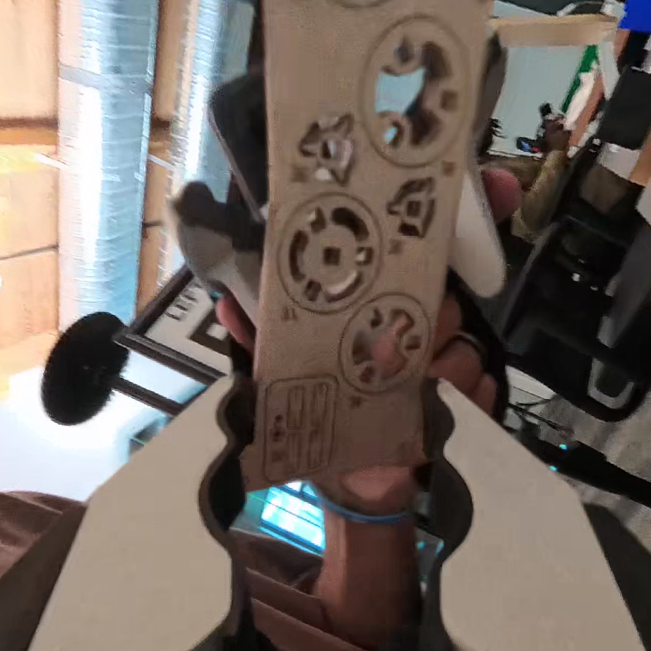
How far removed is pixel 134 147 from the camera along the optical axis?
10.851 feet

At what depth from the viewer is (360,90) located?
122mm

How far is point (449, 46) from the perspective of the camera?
0.123 m

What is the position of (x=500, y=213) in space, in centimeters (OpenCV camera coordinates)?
(6.5, -3.7, 22.0)

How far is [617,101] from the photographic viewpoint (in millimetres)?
757

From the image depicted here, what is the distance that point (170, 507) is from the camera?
8.8 cm

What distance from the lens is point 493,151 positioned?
13.885 feet

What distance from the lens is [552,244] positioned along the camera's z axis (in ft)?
3.536

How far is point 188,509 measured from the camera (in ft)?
0.288

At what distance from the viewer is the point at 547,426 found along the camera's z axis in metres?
3.741
